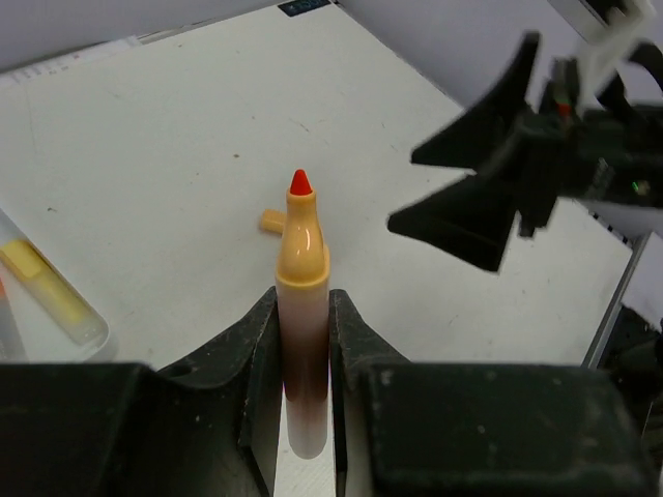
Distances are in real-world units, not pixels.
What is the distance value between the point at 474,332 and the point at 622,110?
30.2 centimetres

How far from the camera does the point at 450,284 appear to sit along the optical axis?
0.498 m

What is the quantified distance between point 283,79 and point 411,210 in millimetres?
412

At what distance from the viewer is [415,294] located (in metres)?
0.477

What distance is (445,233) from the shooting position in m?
0.266

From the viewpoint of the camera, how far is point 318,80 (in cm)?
61.3

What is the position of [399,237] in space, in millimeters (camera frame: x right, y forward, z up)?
(95, 510, 18)

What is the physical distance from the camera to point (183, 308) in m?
0.393

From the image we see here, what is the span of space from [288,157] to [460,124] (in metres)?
0.262

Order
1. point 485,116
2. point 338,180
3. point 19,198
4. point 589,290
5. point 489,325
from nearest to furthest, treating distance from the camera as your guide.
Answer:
point 485,116, point 19,198, point 489,325, point 338,180, point 589,290

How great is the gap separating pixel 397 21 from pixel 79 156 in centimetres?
58.4

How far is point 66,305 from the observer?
1.146ft

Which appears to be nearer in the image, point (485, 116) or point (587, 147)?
point (587, 147)

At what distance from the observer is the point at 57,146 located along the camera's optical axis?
437 mm

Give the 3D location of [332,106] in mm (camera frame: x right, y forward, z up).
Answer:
(12, 593, 213)

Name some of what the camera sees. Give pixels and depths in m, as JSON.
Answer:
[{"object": "orange marker", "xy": [301, 260], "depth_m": 0.100}, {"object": "bench", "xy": [156, 124], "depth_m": 0.488}]

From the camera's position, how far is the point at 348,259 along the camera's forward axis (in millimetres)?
474

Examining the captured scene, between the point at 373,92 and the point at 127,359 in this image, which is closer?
the point at 127,359
